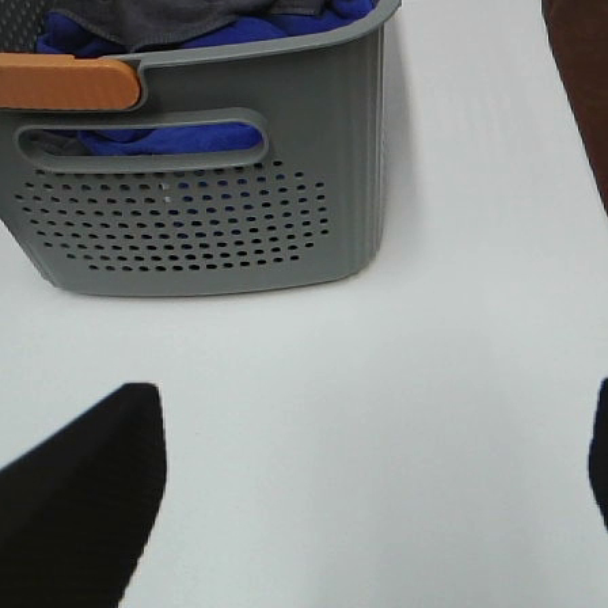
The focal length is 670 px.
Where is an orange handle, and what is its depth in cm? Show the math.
Position in the image: (41, 80)
Edge pixels: (42, 111), (44, 55)
Size in pixels = √((44 - 42)² + (111 - 55)²) = 56 px
Physical size ≈ 2.6 cm
Distance from the camera = focal length · physical size / size in pixels = 670 · 2.6 / 56 = 31.1 cm
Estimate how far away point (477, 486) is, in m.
0.36
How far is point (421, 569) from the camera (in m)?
0.33
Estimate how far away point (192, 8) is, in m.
0.51
